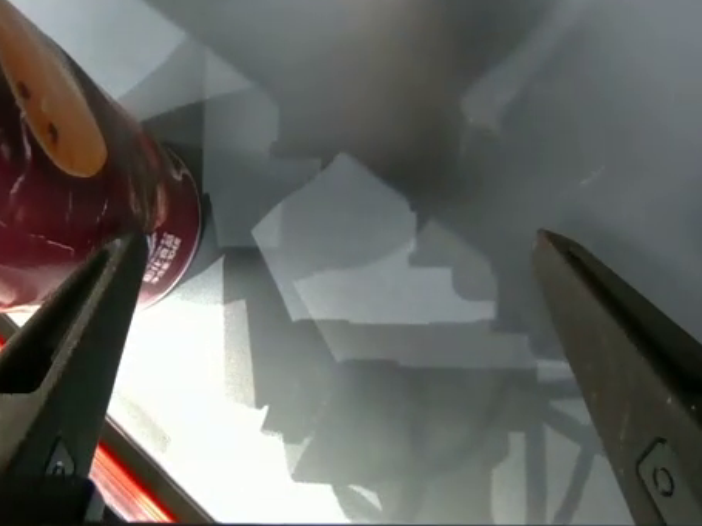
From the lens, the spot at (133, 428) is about 178 mm away.
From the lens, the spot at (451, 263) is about 190 mm away.
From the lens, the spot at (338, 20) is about 208 mm away.
